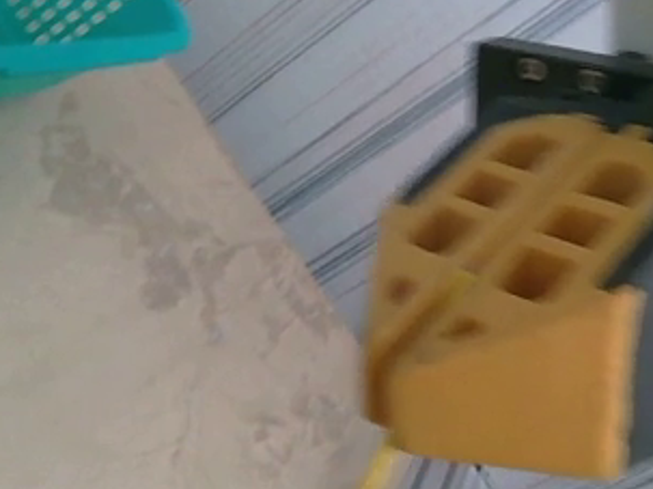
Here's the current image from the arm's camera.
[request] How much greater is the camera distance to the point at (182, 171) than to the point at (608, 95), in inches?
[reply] 20.2
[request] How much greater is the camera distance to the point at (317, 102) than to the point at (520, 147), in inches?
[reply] 25.2
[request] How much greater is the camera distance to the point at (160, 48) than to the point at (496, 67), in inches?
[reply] 13.3
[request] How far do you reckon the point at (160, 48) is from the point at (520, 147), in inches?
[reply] 16.1
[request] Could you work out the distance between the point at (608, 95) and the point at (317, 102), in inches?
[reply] 25.1
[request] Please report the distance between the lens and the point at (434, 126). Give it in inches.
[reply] 30.1
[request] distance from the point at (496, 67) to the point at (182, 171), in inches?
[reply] 20.4
